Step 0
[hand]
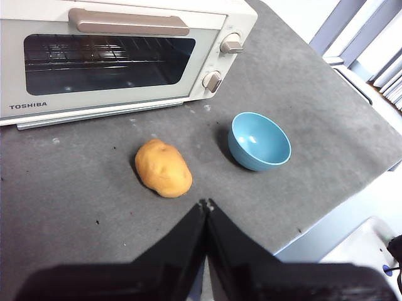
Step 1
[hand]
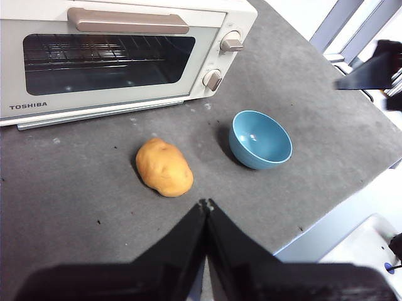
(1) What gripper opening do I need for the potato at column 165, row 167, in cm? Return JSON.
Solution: {"answer_cm": 6.8}
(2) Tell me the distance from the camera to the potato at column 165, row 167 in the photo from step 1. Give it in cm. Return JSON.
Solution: {"answer_cm": 39.3}
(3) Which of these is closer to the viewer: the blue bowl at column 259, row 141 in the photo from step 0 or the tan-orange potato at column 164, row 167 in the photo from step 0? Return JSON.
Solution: {"answer": "tan-orange potato"}
